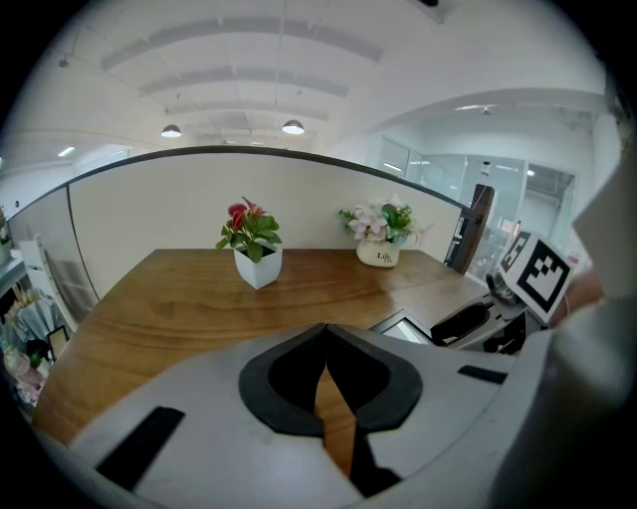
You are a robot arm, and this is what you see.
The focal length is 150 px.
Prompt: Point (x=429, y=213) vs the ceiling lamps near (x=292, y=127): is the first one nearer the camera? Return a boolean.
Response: True

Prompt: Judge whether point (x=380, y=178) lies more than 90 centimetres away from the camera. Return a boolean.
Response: False

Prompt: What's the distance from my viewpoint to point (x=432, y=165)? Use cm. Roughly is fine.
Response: 298 centimetres.

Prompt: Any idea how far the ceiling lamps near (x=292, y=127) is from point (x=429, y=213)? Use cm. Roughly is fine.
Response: 365 centimetres.

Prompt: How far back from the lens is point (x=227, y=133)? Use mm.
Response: 3560 millimetres.

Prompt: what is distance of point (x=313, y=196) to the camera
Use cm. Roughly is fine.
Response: 40 centimetres.

